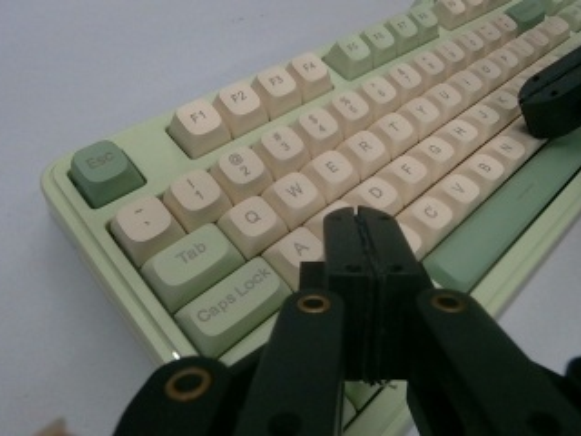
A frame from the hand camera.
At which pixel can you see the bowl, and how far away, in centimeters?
I'd need a view that shows the bowl, and this one doesn't.
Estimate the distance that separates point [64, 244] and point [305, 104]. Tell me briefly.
Measured in 3D, the distance from point [64, 244] to point [305, 104] is 11.4 cm.
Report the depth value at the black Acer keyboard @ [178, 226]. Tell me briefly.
I don't see a black Acer keyboard.
